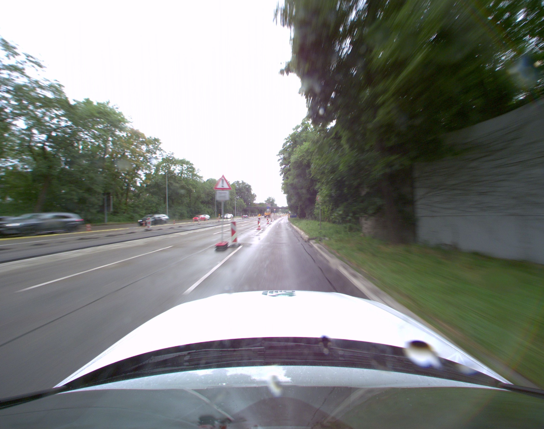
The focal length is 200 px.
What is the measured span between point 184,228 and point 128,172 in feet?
52.2

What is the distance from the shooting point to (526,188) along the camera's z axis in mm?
5619

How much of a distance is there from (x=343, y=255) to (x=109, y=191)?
109 ft

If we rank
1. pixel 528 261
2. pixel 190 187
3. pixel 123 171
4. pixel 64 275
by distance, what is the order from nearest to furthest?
pixel 64 275
pixel 528 261
pixel 123 171
pixel 190 187

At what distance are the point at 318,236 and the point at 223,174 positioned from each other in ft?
21.6

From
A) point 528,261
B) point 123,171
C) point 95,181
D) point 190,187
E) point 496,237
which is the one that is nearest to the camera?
point 528,261

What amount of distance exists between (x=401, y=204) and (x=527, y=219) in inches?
132

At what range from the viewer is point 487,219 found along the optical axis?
6.57m

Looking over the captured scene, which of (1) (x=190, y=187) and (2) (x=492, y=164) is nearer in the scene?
(2) (x=492, y=164)

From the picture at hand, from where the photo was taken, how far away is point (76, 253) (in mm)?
8313

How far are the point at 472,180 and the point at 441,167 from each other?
102 centimetres

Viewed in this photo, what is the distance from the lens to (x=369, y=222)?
9969 millimetres

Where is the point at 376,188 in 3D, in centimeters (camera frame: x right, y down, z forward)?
(395, -97, 799)

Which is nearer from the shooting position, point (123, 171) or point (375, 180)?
point (375, 180)

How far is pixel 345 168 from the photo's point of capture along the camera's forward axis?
6.90m

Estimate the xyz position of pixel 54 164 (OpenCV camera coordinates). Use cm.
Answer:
(-2335, -509, 2148)

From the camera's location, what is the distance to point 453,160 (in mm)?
7273

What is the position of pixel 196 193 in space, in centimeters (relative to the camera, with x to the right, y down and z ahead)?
(-2328, -572, 6001)

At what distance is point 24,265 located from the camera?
645cm

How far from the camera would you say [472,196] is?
689cm

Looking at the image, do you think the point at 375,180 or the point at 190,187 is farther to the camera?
the point at 190,187

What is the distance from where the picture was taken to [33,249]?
30.3 ft

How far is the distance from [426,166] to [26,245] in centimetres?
1900
